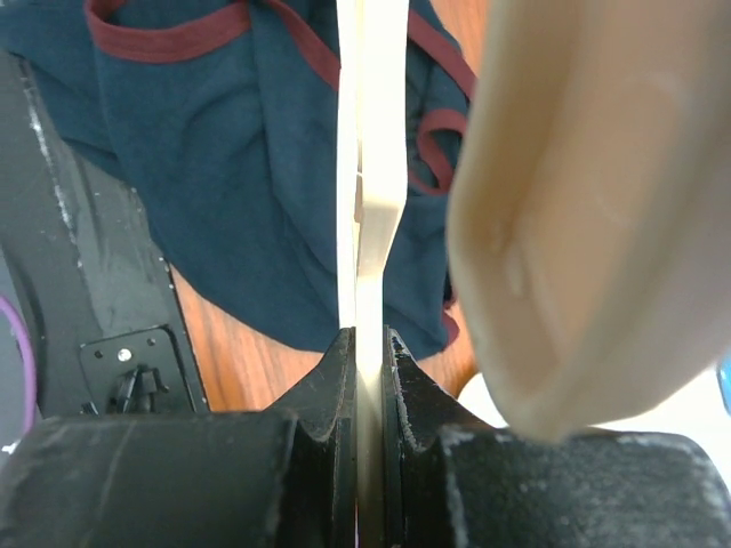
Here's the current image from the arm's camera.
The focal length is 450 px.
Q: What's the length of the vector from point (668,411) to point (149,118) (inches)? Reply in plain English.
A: Straight-line distance, point (668,411) to point (149,118): 20.1 inches.
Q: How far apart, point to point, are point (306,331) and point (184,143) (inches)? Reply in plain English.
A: The vector from point (306,331) to point (184,143) has a length of 6.5 inches.
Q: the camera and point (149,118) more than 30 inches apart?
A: no
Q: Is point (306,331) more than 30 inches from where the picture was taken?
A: no
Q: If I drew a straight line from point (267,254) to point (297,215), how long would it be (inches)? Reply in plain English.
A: distance from point (267,254) to point (297,215) is roughly 2.0 inches
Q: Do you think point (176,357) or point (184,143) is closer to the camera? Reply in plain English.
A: Looking at point (176,357) and point (184,143), the camera sits closer to point (184,143).
